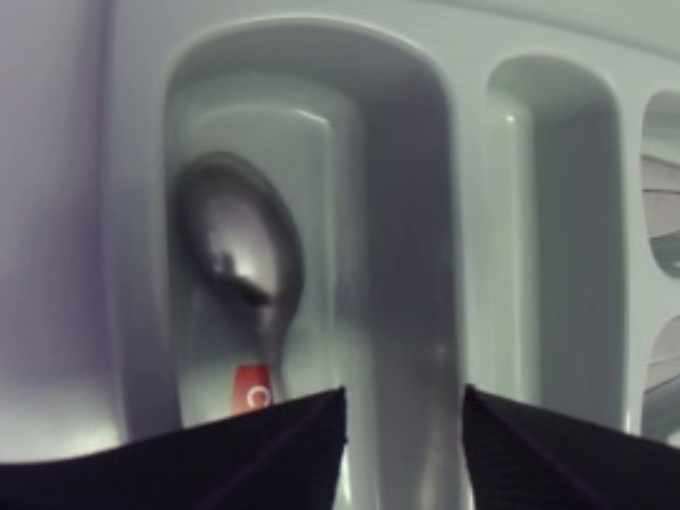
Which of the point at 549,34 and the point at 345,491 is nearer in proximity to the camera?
the point at 549,34

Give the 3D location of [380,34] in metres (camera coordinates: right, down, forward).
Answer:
(0.007, -0.044, 0.108)

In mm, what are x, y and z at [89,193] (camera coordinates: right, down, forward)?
(-57, -14, 122)

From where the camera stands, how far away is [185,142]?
0.413 feet

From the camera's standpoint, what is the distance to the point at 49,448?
0.117m

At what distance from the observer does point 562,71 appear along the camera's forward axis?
12.9 centimetres

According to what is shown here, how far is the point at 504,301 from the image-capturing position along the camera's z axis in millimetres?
157

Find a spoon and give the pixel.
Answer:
[241,258]

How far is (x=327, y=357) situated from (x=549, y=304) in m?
0.064

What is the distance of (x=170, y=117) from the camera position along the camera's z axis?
0.371 ft

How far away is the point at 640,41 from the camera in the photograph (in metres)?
0.204

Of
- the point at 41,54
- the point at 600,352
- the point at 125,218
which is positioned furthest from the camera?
the point at 600,352

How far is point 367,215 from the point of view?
0.140m

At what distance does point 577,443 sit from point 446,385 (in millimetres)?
52

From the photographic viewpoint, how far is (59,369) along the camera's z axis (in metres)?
0.119

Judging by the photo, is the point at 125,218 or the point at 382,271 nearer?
the point at 125,218
